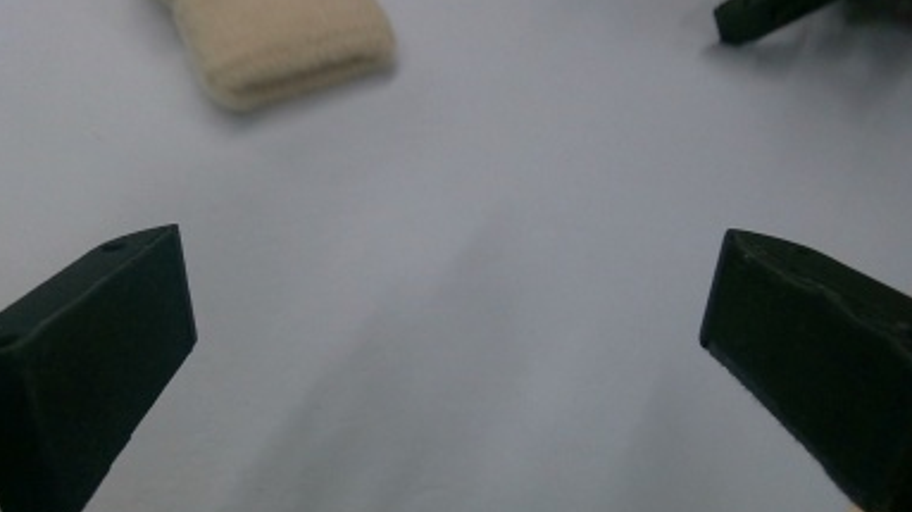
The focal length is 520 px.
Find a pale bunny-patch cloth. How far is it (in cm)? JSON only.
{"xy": [286, 32], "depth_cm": 18.6}
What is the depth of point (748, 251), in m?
0.07
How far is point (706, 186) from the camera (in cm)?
19.5
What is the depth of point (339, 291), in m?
0.17
